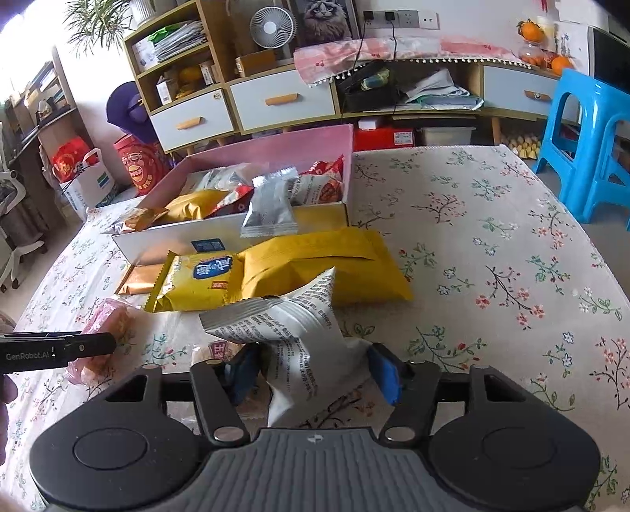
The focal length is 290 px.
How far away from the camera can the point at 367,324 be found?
0.606ft

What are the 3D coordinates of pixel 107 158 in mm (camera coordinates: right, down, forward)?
(-1295, -743, 1355)

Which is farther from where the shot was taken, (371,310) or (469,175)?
(469,175)

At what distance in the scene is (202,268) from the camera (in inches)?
8.68

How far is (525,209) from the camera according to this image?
23.4 cm

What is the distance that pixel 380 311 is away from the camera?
0.190 m

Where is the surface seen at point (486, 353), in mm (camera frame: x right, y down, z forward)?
(102, 45, 152)

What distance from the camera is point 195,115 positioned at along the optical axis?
0.958 metres

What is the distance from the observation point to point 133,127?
3.311ft

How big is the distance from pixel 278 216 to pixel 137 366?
161 millimetres

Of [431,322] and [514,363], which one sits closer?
[514,363]

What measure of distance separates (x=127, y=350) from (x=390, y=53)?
1053 mm

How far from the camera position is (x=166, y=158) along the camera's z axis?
1.250 m

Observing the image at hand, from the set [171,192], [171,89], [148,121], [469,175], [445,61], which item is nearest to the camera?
[469,175]

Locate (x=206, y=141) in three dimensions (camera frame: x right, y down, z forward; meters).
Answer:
(-0.451, -0.563, 1.045)

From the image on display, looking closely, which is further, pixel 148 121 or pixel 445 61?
pixel 148 121

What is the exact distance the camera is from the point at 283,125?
3.234 feet

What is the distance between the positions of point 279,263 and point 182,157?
4.326 ft

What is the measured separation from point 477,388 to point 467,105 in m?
1.069

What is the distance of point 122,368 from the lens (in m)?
0.195

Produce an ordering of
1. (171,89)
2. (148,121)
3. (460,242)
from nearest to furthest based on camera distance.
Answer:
(460,242), (171,89), (148,121)

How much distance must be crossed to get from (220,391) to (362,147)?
109.1 centimetres

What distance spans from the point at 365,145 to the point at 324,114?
0.629 feet
